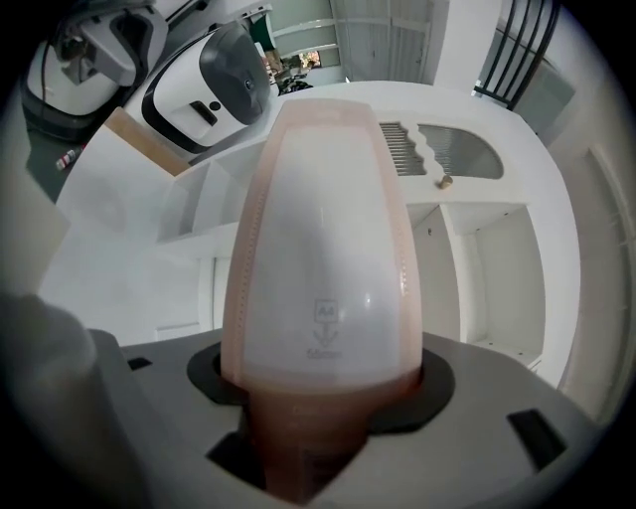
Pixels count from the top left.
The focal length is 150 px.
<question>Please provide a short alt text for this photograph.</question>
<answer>Gripper holding a pink-edged translucent case</answer>
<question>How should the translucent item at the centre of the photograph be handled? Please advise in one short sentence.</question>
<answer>It should be held gently but securely to avoid bending or creasing it.</answer>
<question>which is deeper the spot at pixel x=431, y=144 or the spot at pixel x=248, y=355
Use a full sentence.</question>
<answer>Of the spot at pixel x=431, y=144 and the spot at pixel x=248, y=355, the camera is farther from the spot at pixel x=431, y=144.</answer>
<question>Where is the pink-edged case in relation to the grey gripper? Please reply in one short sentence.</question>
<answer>The pink-edged case is in the grip of the grey gripper.</answer>
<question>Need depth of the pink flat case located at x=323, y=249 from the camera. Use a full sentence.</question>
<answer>The distance from the camera to the pink flat case located at x=323, y=249 is 0.08 meters.</answer>
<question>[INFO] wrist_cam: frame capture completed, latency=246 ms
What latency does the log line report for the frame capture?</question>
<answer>The log line reports a latency of 246 ms.</answer>
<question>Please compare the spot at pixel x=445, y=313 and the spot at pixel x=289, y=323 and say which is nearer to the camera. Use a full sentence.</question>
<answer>Looking at the spot at pixel x=445, y=313 and the spot at pixel x=289, y=323, what sits nearer the lens is the spot at pixel x=289, y=323.</answer>
